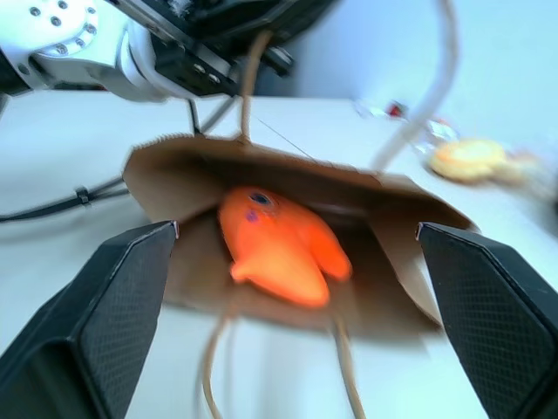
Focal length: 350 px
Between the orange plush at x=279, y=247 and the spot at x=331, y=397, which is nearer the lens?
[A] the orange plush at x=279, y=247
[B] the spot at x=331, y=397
[B] the spot at x=331, y=397
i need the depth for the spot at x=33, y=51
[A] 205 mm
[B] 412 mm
[A] 205 mm
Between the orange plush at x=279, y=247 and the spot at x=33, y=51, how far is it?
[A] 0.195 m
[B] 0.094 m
[A] 0.195 m
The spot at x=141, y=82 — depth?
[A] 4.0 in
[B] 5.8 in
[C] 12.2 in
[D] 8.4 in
[D] 8.4 in
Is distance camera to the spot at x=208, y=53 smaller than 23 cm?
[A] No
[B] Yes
[B] Yes
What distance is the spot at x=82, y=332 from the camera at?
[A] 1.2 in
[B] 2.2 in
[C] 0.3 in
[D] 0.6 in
[B] 2.2 in
